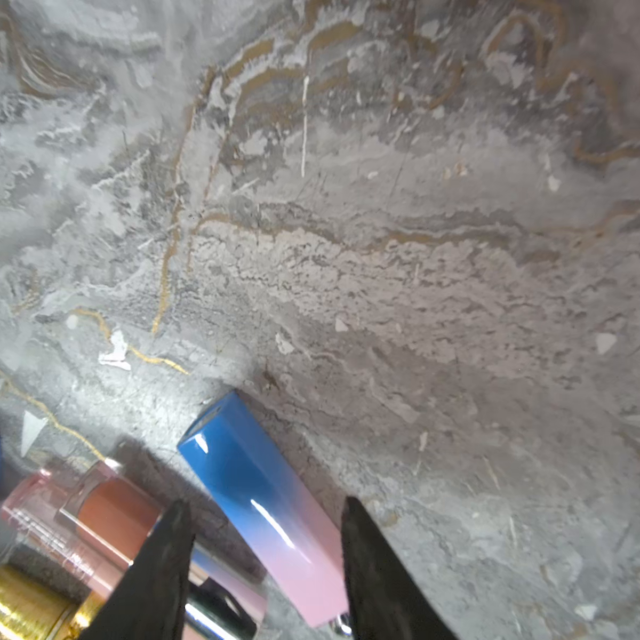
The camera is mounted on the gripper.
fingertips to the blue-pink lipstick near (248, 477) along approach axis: 14 millimeters
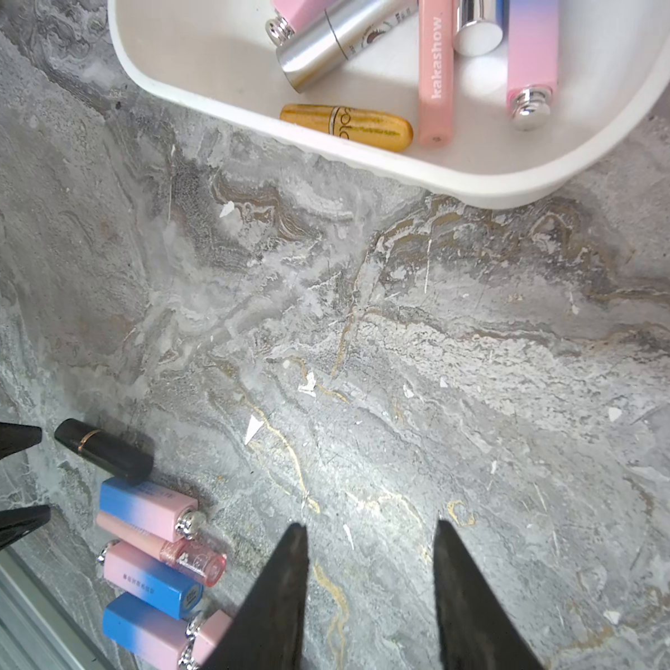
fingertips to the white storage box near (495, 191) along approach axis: 66 millimeters
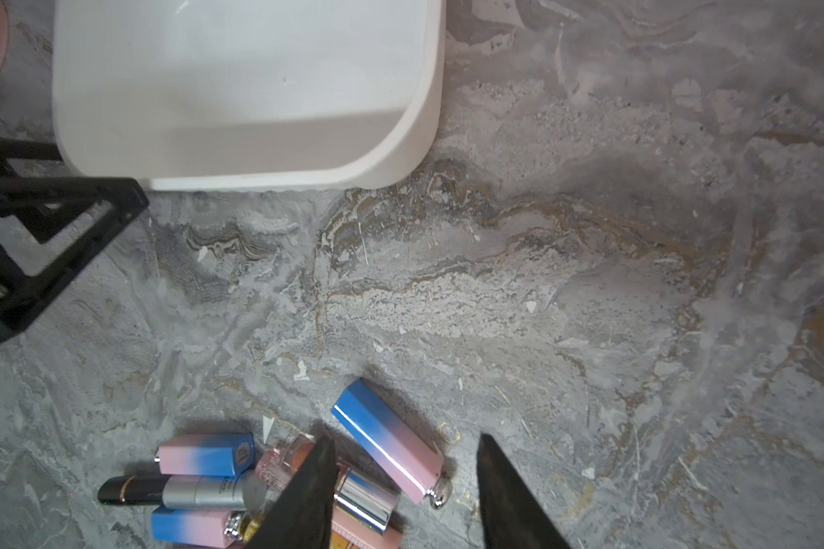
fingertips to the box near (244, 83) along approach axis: 205 millimeters
